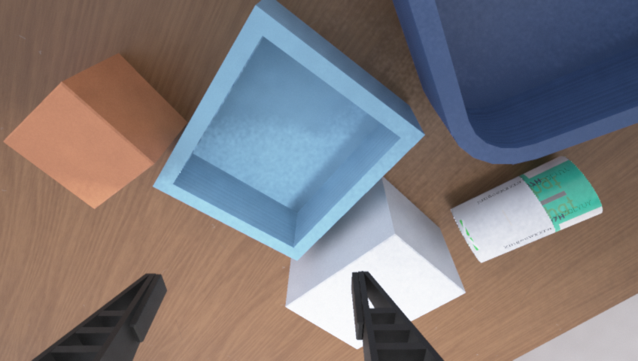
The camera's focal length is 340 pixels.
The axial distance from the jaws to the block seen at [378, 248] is 36 mm.
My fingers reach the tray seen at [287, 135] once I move 4 mm right, 16 mm up and 82 mm forward.
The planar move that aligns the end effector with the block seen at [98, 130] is 65 mm left and 36 mm up.
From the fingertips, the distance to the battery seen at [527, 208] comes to 135 mm.
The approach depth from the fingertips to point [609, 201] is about 83 mm.
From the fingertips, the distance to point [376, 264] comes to 67 mm.
